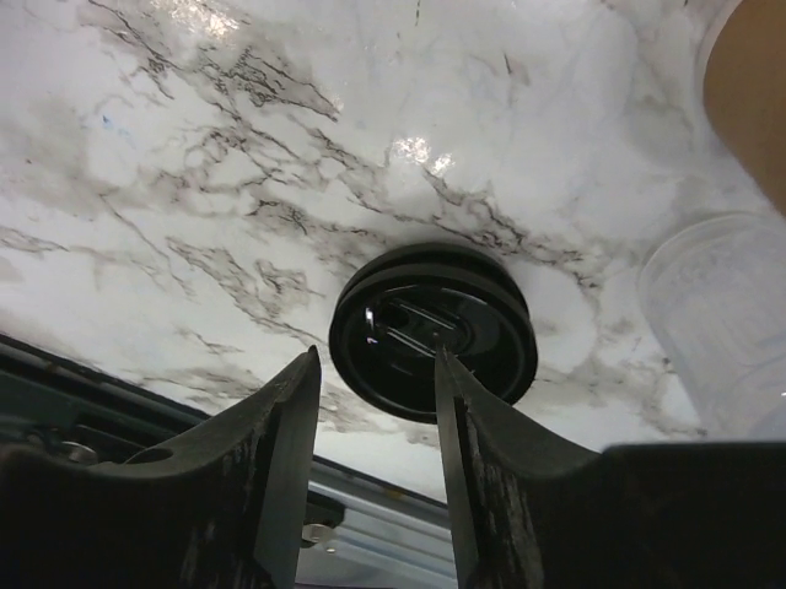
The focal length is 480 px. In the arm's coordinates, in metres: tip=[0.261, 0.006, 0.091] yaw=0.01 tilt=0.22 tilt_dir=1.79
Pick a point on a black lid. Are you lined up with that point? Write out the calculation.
Black lid: pixel (426, 295)
Where the gripper would land: (387, 256)
Error right in the image ≈ 0.016 m
Error up in the image ≈ -0.018 m
Image right, in the arm's axes = (cos(yaw), sin(yaw)) = (cos(0.01), sin(0.01)) = (1.000, 0.010)
Image up, in the arm's axes = (-sin(yaw), cos(yaw)) = (-0.010, 1.000)
Move = error right * image right + error up * image up = 0.016 * (1.000, 0.010) + (-0.018) * (-0.010, 1.000) = (0.016, -0.018) m
Target = tip + move = (0.261, 0.006) + (0.016, -0.018) = (0.277, -0.012) m
Length of the move = sqrt(0.016^2 + (-0.018)^2) = 0.024 m
Lined up (within 0.02 m)? 0.024 >= 0.02, so no
